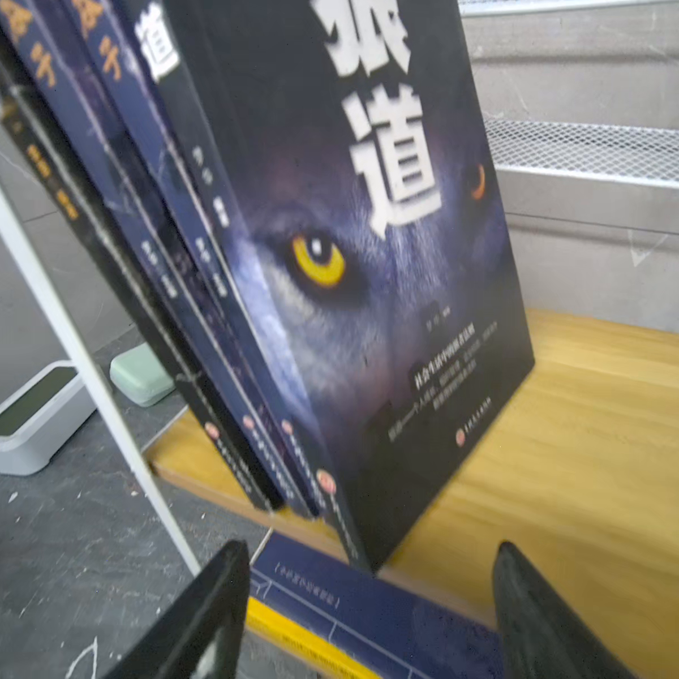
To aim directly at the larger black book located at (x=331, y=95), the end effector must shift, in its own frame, up.
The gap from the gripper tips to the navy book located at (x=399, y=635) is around 7.0 inches.
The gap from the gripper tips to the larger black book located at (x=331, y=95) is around 4.8 inches.
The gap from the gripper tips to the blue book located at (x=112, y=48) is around 4.9 inches.
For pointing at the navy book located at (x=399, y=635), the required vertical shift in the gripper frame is down.
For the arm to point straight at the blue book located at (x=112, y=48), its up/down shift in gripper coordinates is 4.1 inches up.
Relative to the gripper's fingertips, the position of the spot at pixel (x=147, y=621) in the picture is lower.
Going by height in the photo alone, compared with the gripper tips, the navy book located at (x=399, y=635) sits lower.
